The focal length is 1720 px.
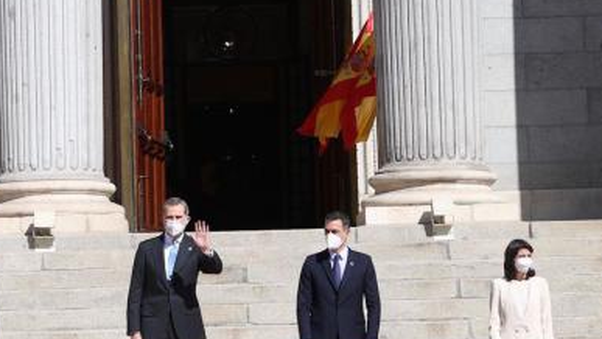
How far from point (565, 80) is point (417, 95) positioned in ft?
17.5

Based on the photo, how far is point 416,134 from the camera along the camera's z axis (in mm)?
21499

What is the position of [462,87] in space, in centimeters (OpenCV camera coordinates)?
(200, -101, 2145)

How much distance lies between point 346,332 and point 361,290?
38cm

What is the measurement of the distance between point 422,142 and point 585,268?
3355mm

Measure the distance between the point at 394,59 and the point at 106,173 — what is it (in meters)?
5.31

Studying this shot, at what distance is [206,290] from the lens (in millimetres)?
18437

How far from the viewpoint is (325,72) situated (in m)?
27.0

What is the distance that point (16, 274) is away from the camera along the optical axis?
19177mm

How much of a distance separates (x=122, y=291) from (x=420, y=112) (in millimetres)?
4915

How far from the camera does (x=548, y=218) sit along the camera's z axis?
25.7 m

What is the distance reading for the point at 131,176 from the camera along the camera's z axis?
24.1 m

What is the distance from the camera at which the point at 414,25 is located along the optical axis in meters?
21.5

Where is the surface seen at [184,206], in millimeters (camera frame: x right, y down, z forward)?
(-985, 308, 14526)

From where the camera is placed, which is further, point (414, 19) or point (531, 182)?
point (531, 182)

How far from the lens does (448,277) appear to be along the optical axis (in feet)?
61.6

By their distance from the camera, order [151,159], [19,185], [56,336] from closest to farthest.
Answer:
1. [56,336]
2. [19,185]
3. [151,159]

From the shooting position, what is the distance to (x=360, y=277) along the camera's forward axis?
14377 millimetres

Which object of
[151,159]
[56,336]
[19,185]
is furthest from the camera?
[151,159]

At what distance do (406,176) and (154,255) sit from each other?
24.7ft

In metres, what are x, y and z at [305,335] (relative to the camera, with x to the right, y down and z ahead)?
(0.04, 1.37, 14.24)

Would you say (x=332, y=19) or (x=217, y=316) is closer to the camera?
(x=217, y=316)

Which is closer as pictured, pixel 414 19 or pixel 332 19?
pixel 414 19
